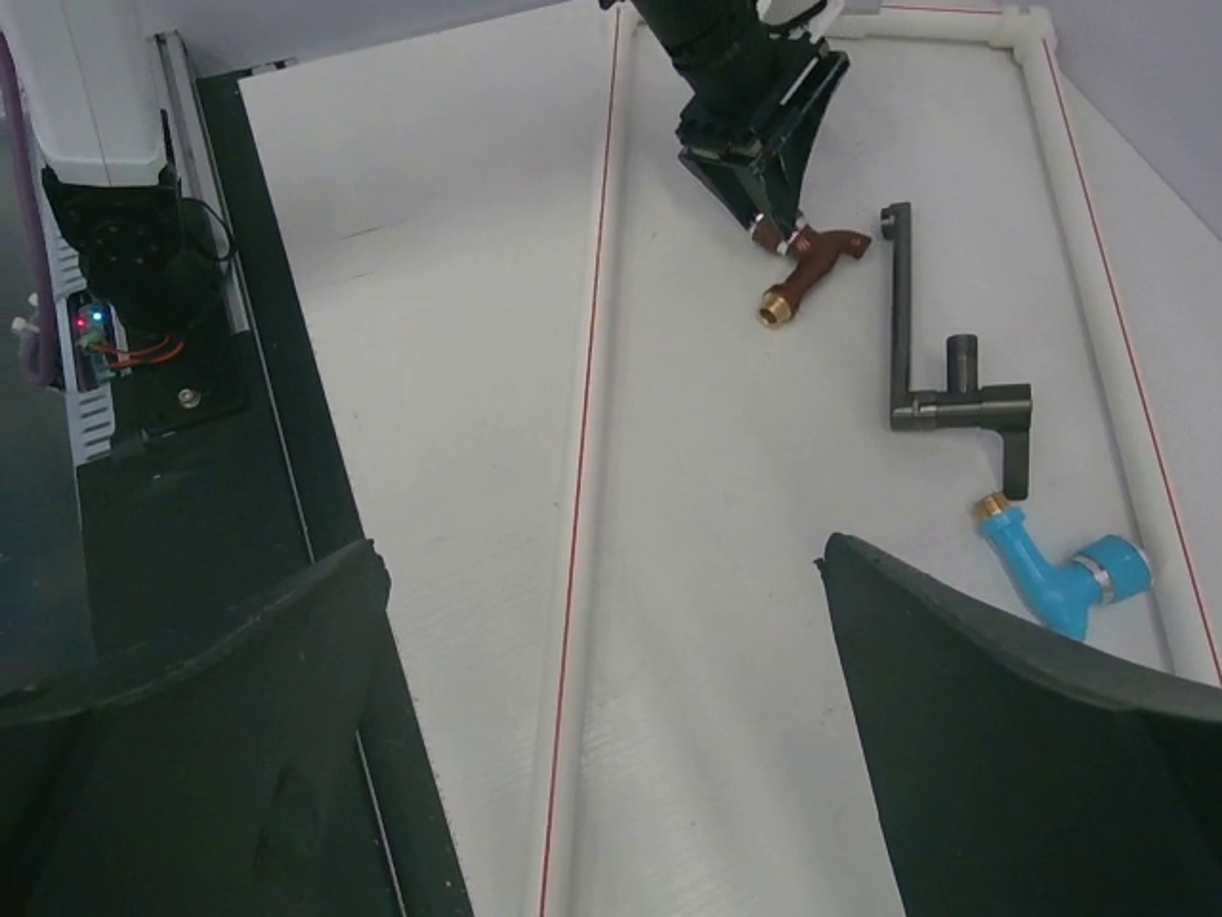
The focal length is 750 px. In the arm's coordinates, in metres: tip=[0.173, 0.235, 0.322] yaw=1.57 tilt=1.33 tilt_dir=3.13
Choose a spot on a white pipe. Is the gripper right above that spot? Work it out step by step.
White pipe: at (562, 698)
Going straight down, the gripper lands at: (594, 732)
Offset right in the picture ≈ -0.019 m
Offset up in the picture ≈ 0.018 m
Picture right, in the arm's axes = (cos(yaw), sin(yaw)) = (cos(1.57), sin(1.57)) = (0.001, 1.000)
Picture up, in the arm's axes = (-sin(yaw), cos(yaw)) = (-1.000, 0.001)
Move = offset right × picture right + offset up × picture up = -0.019 × (0.001, 1.000) + 0.018 × (-1.000, 0.001) = (-0.018, -0.019) m
Goal = tip + move = (0.173, 0.235) + (-0.018, -0.019) = (0.155, 0.216) m
Distance to move = √((-0.018)² + (-0.019)²) = 0.026 m
Lined up (within 0.02 m)? 0.026 ≥ 0.02, so no
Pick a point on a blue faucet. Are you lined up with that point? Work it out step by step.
Blue faucet: at (1110, 572)
Going straight down, the gripper lands at: (594, 732)
Offset right in the picture ≈ 0.313 m
Offset up in the picture ≈ 0.090 m
Picture right, in the arm's axes = (cos(yaw), sin(yaw)) = (cos(1.57), sin(1.57)) = (0.001, 1.000)
Picture up, in the arm's axes = (-sin(yaw), cos(yaw)) = (-1.000, 0.001)
Move = offset right × picture right + offset up × picture up = 0.313 × (0.001, 1.000) + 0.090 × (-1.000, 0.001) = (-0.090, 0.313) m
Goal = tip + move = (0.173, 0.235) + (-0.090, 0.313) = (0.083, 0.548) m
Distance to move = √((-0.090)² + 0.313²) = 0.326 m
Lined up (within 0.02 m)? 0.326 ≥ 0.02, so no
